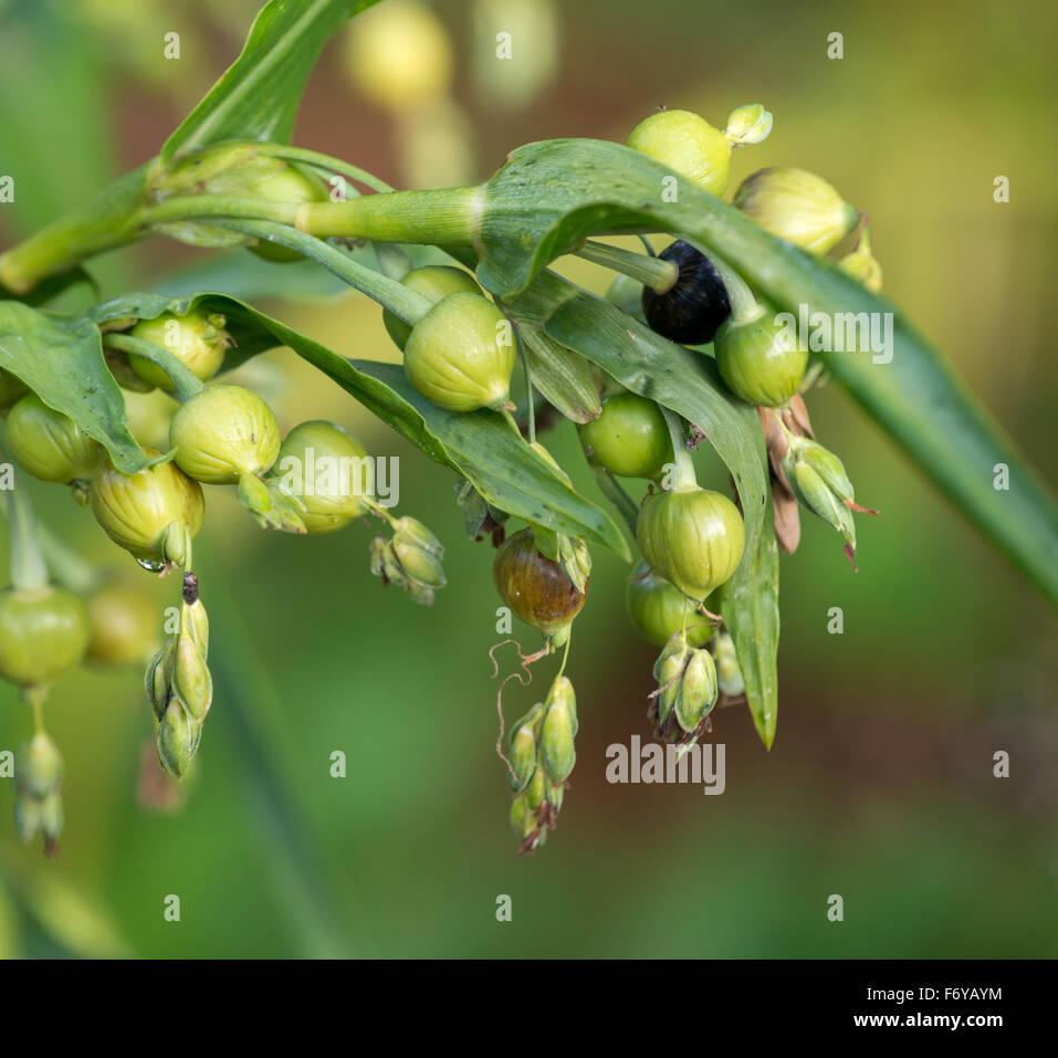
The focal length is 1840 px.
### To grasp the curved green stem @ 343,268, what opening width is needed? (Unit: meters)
About 0.002m, judging by the image.

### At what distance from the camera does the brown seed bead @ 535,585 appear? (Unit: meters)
It's roughly 0.137m from the lens.

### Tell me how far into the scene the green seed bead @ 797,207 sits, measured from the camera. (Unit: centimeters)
I'd estimate 13.6cm.

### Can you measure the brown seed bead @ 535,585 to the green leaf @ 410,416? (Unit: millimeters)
Roughly 17mm in a straight line.

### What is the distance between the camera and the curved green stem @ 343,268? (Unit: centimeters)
Estimated at 13.3cm.

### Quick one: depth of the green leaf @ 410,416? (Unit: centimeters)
Roughly 13.2cm from the viewpoint.

